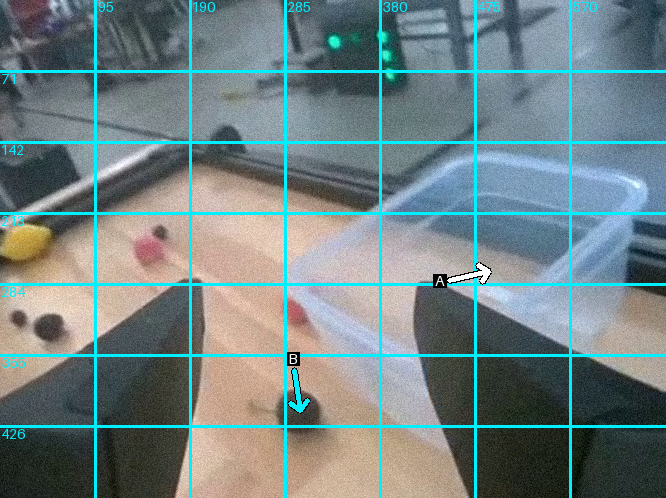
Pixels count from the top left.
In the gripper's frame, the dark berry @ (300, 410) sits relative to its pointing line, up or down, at 0.153 metres down.
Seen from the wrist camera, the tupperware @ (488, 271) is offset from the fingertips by 0.144 metres to the right.
